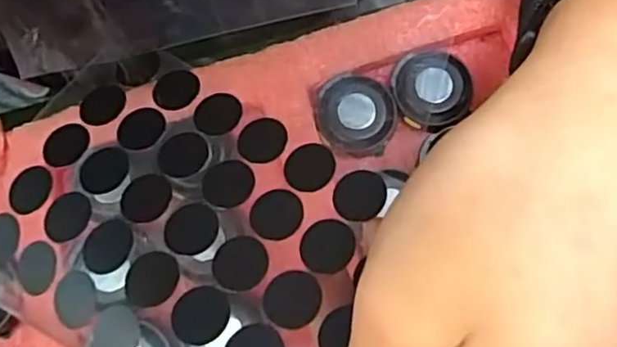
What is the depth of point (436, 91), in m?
0.233
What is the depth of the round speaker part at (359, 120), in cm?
23.3
